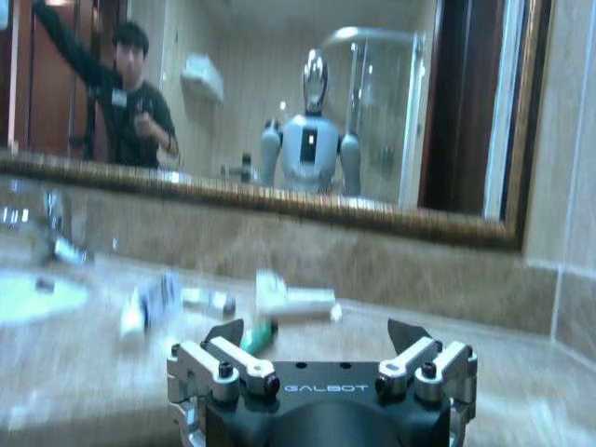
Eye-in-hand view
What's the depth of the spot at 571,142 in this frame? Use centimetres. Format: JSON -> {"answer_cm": 64.1}
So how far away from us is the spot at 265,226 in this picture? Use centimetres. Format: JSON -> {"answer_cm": 72.0}
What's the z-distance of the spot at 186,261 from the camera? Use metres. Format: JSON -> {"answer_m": 0.747}
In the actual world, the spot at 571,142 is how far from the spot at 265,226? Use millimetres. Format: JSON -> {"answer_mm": 678}
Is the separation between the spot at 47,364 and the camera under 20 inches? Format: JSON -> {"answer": true}
